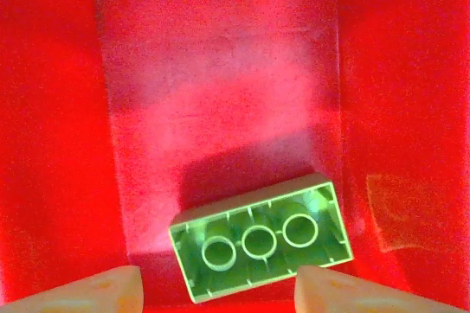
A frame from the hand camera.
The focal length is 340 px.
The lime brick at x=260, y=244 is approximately 3.2 cm in width.
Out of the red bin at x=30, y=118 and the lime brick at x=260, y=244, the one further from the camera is the lime brick.
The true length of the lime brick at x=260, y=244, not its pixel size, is 6.4 cm.
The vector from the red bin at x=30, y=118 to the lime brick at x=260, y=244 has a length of 9.0 cm.
